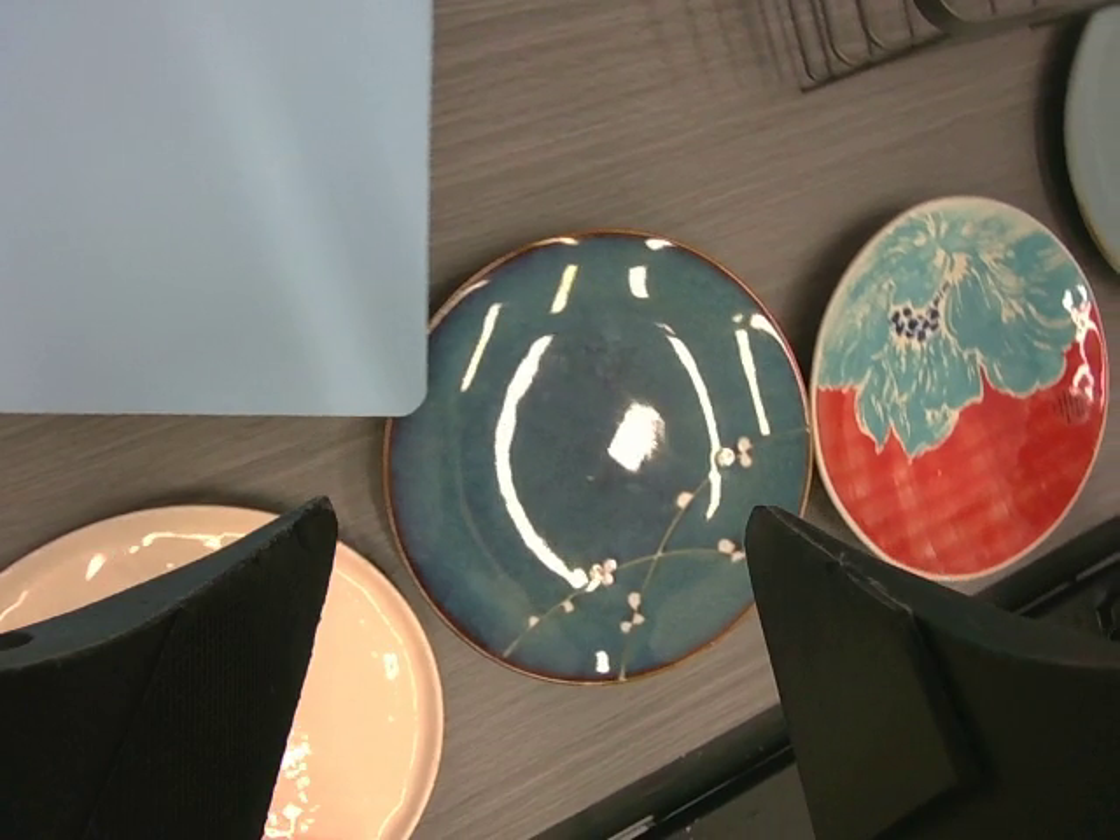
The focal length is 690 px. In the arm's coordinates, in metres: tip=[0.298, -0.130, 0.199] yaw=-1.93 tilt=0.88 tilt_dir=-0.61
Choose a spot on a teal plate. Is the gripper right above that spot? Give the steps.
Teal plate: pixel (613, 415)
Going straight down, the gripper lands at: (443, 452)
Offset right in the image ≈ 0.085 m
Offset up in the image ≈ 0.015 m
Image right, in the arm's axes = (cos(yaw), sin(yaw)) = (cos(-1.93), sin(-1.93)) = (-0.352, -0.936)
Image up, in the arm's axes = (-sin(yaw), cos(yaw)) = (0.936, -0.352)
Move = offset right · image right + offset up · image up = 0.085 · (-0.352, -0.936) + 0.015 · (0.936, -0.352) = (-0.016, -0.085) m
Target = tip + move = (0.298, -0.130) + (-0.016, -0.085) = (0.282, -0.215) m
Length of the move = √((-0.016)² + (-0.085)²) = 0.086 m
Lined up (within 0.02 m)? 0.086 ≥ 0.02, so no
